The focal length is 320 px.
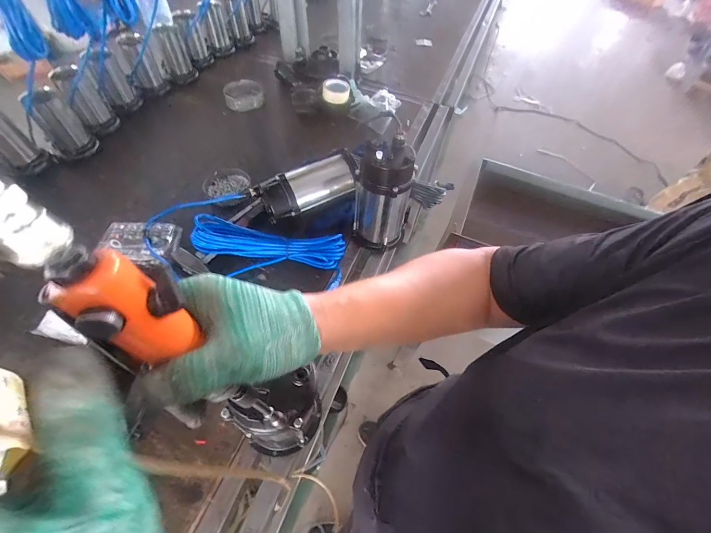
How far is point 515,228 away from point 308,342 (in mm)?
1196

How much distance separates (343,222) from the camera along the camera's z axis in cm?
84.5

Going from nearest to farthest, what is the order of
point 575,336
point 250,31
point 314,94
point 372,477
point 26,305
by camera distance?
point 575,336 < point 372,477 < point 26,305 < point 314,94 < point 250,31

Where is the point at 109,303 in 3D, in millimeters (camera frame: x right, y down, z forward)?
(-122, 18, 158)

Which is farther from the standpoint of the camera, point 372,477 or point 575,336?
point 372,477

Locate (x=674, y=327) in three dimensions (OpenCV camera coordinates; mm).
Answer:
(184, 35, 183)

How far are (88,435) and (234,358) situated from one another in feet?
0.27

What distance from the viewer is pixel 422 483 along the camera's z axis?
284 mm

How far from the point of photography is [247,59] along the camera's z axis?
4.796 feet

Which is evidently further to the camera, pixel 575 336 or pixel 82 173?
pixel 82 173

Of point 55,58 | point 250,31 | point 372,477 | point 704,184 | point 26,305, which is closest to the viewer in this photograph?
point 372,477

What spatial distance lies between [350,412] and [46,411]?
1355 mm

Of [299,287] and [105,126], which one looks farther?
[105,126]

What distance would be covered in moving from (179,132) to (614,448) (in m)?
1.35

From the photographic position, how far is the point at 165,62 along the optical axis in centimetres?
118.6

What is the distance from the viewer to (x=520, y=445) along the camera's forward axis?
0.21 m

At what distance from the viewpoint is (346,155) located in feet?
2.73

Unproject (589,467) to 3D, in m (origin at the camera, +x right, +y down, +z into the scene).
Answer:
(0.123, 0.106, 0.167)

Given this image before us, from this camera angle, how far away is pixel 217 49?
1.40 meters

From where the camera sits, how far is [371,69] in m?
1.44

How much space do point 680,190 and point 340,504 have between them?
8.110 feet

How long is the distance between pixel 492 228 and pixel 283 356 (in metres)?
1.20

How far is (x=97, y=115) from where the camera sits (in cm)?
102.0
